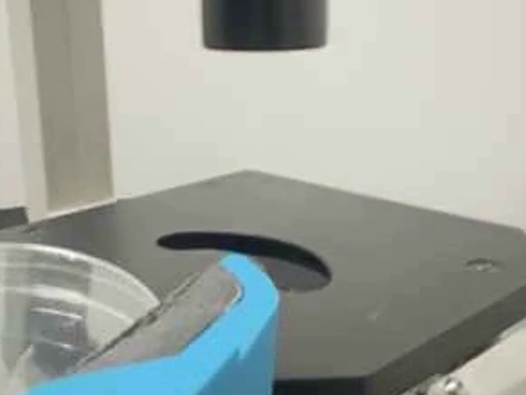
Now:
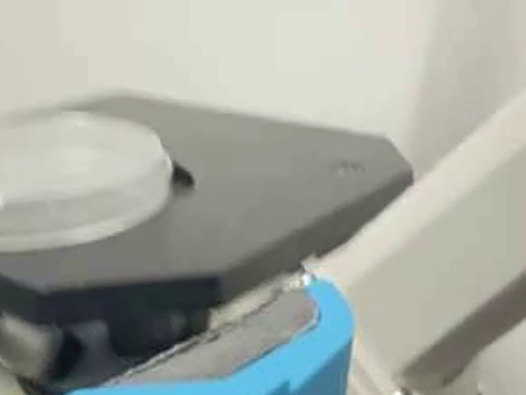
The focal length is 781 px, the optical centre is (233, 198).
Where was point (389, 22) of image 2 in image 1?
[522, 108]
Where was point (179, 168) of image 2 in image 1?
[313, 257]
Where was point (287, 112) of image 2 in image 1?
[412, 194]
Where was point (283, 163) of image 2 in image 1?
[419, 256]
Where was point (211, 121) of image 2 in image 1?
[342, 208]
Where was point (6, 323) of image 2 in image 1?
out of view
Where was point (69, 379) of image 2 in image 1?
out of view
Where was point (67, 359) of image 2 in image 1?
out of view
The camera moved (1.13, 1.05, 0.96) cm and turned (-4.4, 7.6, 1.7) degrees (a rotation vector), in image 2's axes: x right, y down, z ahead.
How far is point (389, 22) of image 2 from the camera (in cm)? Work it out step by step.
In image 1: (522, 108)
Lens distortion: small
With the camera's turn undone = (522, 108) rotated by (4.4, -7.6, -1.7) degrees = (408, 44)
Parallax in y = 44 − 22 = 22 px
Pixels from centre = 44 − 198 = -154 px
Depth = (focal length × move down − pixels from centre × move ahead) / parallax = (781 × 1.05 − (-154) × 0.96) / 22 = (820.05 − (-147.84)) / 22 = 967.89 / 22 = 44.0 cm
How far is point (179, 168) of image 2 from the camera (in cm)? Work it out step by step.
In image 1: (313, 257)
Lens distortion: small
With the camera's turn undone = (313, 257) rotated by (4.4, -7.6, -1.7) degrees = (210, 196)
Parallax in x = 210 − 179 = 31 px
Pixels from centre = 210 − 233 = -23 px
Depth = (focal length × move right − pixels from centre × move ahead) / parallax = (781 × 1.13 − (-23) × 0.96) / 31 = (882.53 − (-22.08)) / 31 = 904.61 / 31 = 29.2 cm
